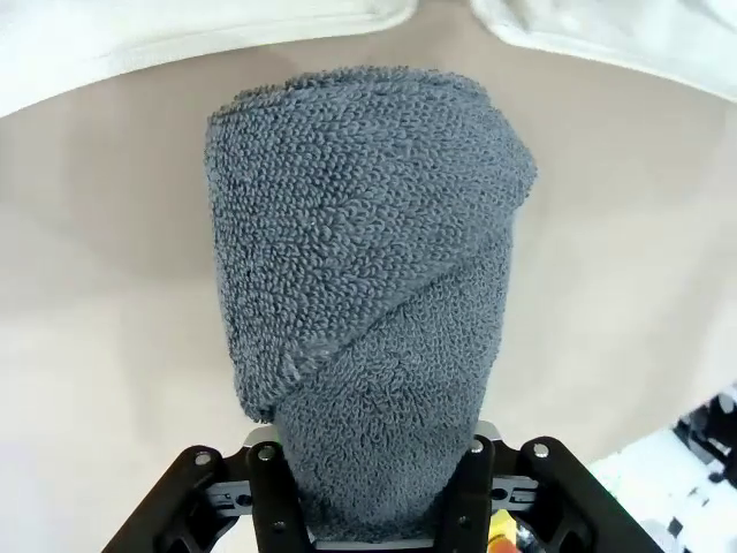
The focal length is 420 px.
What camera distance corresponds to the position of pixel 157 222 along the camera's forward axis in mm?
161

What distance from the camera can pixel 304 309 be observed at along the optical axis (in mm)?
83

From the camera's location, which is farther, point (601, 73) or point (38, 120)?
point (601, 73)

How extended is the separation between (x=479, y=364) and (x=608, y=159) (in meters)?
0.181

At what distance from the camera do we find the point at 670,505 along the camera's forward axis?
16.51 inches

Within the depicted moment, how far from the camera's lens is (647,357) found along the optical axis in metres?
0.276

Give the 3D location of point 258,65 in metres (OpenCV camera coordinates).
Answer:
(-0.044, -0.088, 0.148)

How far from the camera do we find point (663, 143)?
0.212 metres

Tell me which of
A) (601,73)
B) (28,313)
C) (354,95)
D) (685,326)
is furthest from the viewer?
(685,326)

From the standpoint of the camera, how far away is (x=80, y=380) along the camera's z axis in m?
0.173

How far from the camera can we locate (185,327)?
0.179 metres

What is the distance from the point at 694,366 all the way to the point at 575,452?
161mm

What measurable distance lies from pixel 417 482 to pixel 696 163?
11.61 inches

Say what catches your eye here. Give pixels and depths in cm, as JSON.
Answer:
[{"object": "grey towel", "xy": [369, 298], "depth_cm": 8.3}]

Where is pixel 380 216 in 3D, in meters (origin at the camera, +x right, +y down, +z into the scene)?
(0.002, -0.013, 0.080)

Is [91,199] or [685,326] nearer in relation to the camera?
[91,199]

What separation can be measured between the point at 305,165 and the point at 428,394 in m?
0.055

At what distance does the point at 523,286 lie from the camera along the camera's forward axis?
21.6cm
